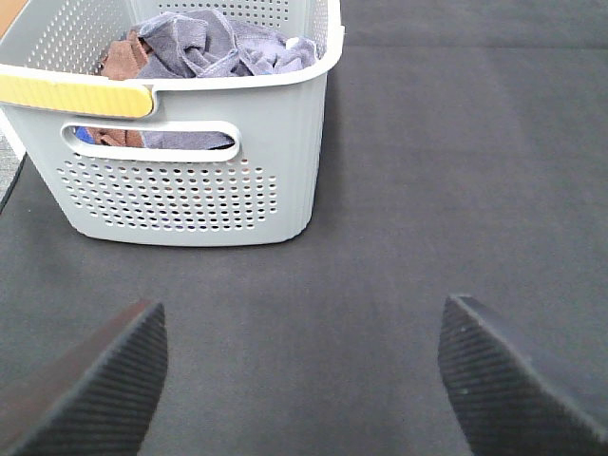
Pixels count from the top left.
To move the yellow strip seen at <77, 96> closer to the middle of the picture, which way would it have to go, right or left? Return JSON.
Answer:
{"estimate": "right"}
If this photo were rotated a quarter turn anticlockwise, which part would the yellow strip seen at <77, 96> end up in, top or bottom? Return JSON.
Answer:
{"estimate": "bottom"}
